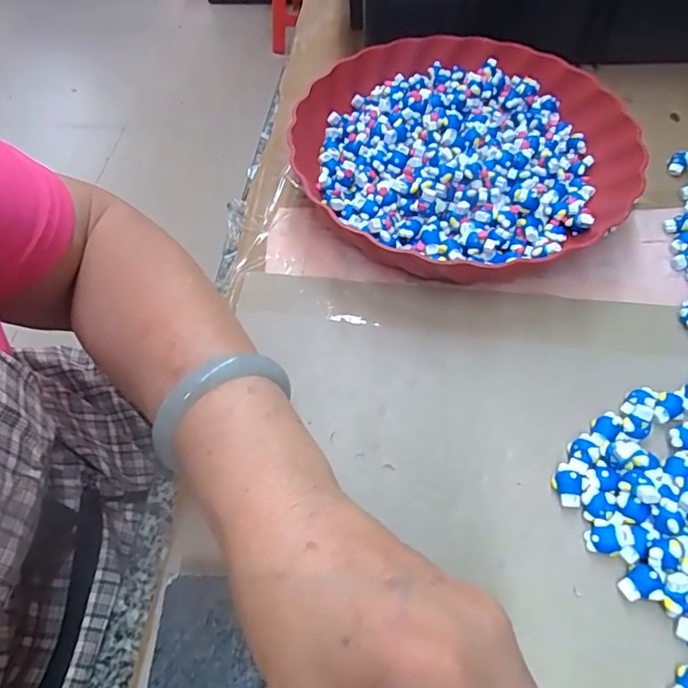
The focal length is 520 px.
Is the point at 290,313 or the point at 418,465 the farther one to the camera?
the point at 290,313

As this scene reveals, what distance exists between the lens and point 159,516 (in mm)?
286

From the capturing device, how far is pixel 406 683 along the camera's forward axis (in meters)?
0.133

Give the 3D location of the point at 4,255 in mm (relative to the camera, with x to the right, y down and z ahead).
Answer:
(-154, -40, 234)

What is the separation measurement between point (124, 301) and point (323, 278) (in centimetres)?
14.3

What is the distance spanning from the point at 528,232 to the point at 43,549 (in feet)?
1.161

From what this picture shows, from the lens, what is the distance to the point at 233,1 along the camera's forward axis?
7.389 ft

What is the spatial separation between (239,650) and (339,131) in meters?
0.355

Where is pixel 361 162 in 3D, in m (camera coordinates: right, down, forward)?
(0.013, -0.138, 0.392)

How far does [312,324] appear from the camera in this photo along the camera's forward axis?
344 mm

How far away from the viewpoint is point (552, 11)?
458 millimetres

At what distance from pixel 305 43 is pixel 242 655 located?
1.742 ft

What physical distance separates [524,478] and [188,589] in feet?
0.591

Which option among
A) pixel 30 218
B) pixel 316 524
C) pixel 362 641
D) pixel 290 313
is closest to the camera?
pixel 362 641

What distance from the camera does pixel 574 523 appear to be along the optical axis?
0.897 feet

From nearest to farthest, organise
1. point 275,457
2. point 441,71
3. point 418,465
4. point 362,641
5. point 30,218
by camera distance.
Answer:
point 362,641 < point 275,457 < point 30,218 < point 418,465 < point 441,71

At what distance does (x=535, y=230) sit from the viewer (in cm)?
36.0

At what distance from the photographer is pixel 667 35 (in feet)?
1.586

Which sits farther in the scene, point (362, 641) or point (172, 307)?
point (172, 307)

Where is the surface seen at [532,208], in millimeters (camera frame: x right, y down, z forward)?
(129, -93, 357)

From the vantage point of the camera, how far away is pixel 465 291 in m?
0.355

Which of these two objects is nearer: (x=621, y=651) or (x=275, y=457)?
(x=275, y=457)

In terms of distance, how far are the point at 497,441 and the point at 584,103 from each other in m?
0.293
